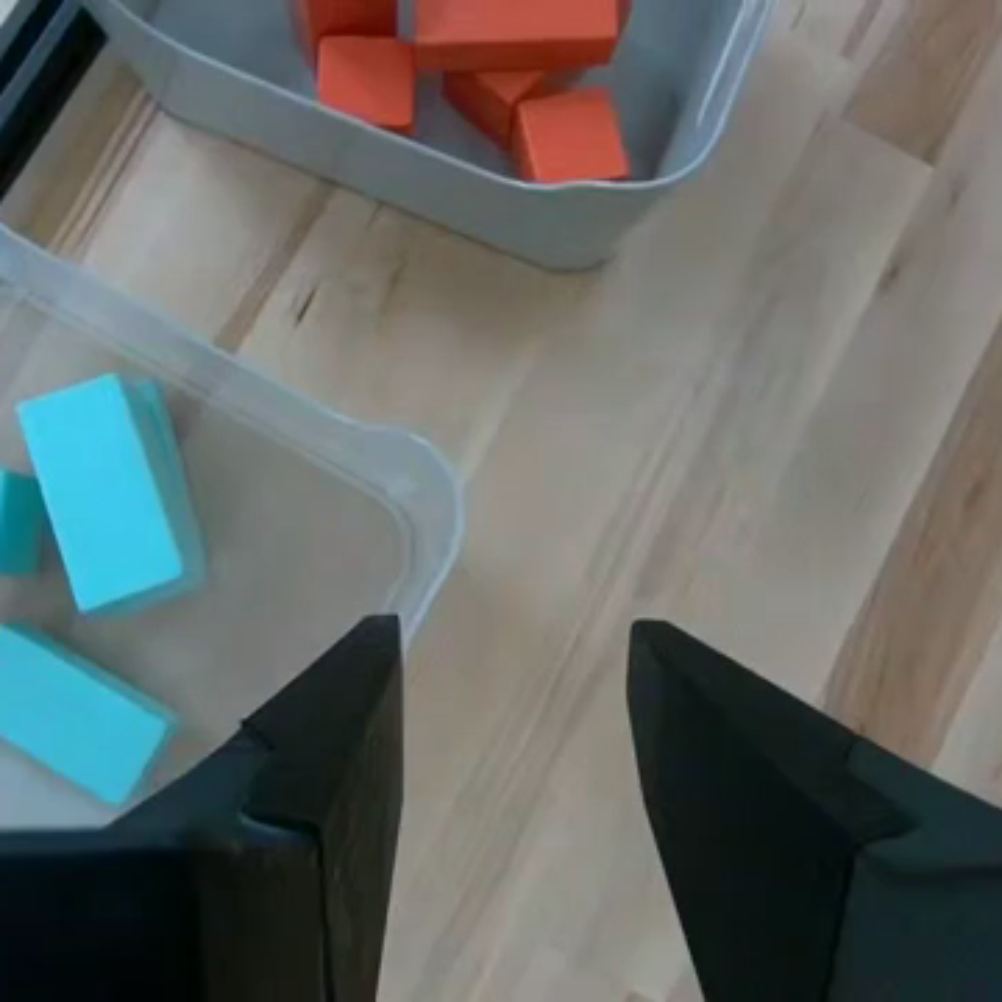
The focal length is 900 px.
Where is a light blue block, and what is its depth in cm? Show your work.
Pixel: (43, 697)
Edge pixels: (34, 759), (91, 663)
Span in pixels = √((91 − 34)² + (759 − 663)²) = 112 px
True span ≈ 3.2 cm
Depth = focal length × true span ÷ span in pixels = 900 × 3.2 ÷ 112 = 25.7 cm
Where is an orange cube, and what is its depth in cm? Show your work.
Pixel: (569, 148)
Edge pixels: (512, 138), (618, 134)
Span in pixels = √((618 − 512)² + (138 − 134)²) = 106 px
True span ≈ 3.3 cm
Depth = focal length × true span ÷ span in pixels = 900 × 3.3 ÷ 106 = 28.0 cm
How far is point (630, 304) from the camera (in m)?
0.303
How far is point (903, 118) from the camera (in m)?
0.315
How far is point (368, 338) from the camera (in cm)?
29.8
